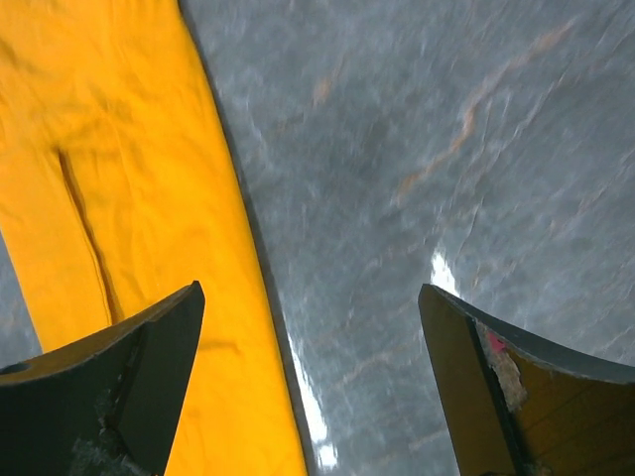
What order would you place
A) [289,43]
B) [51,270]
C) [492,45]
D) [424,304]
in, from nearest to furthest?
[424,304] < [492,45] < [289,43] < [51,270]

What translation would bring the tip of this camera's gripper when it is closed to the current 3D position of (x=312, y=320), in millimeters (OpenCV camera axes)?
(-1, 45, 161)

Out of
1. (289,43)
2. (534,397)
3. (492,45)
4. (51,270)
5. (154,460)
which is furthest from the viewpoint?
(51,270)

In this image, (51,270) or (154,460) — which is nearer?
(154,460)

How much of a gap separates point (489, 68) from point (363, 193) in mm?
128

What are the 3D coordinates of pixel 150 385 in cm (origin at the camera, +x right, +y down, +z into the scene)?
(-4.4, 3.9, 10.2)

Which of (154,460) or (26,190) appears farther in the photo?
(26,190)

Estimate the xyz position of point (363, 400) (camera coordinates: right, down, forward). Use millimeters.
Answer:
(38, 127, 304)

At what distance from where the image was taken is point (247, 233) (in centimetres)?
31.2

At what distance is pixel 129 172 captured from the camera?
33.0 centimetres

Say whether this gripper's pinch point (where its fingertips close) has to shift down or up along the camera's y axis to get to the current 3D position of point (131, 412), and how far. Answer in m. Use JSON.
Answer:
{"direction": "down", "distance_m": 0.020}

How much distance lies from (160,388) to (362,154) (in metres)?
0.23

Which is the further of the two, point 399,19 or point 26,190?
point 26,190

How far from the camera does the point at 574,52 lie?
0.880 ft

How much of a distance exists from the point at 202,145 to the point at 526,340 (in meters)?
0.28

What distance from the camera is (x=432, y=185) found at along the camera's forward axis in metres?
0.29

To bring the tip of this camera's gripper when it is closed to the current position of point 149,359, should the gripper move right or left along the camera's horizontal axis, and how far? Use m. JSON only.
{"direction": "left", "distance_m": 0.042}

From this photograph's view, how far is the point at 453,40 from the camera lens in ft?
0.93

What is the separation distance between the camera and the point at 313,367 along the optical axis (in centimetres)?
31.1

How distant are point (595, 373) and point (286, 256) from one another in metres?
0.26

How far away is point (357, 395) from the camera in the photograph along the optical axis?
0.30 m

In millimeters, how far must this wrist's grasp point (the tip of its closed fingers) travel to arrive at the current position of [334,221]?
160

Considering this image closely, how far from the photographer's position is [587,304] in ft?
0.89

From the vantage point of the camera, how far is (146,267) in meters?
0.33

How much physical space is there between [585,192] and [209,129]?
28.5 cm

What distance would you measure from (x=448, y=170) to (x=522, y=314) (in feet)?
0.39

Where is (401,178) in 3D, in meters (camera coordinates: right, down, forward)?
(0.065, -0.046, 0.293)
